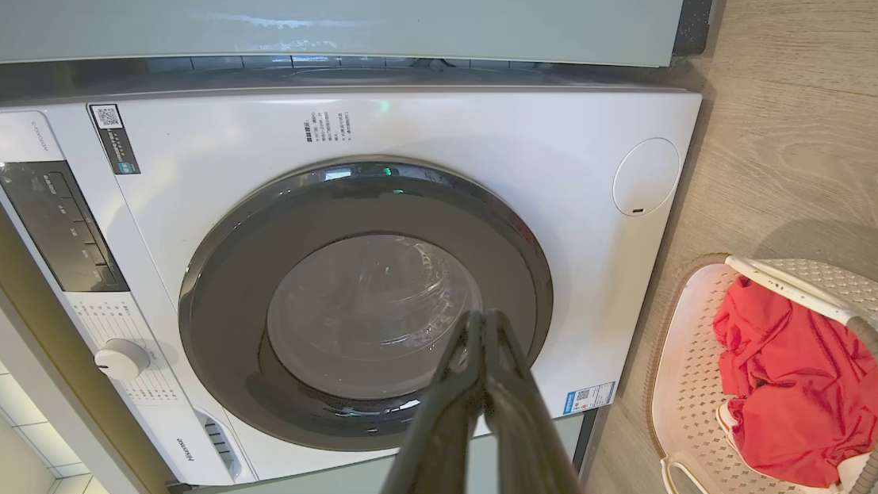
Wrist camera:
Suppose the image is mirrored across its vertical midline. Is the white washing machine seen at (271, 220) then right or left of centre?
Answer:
right
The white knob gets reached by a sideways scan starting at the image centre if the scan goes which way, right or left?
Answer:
left
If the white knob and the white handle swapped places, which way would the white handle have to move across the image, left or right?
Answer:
left
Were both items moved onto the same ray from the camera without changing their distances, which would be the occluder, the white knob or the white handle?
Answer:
the white handle
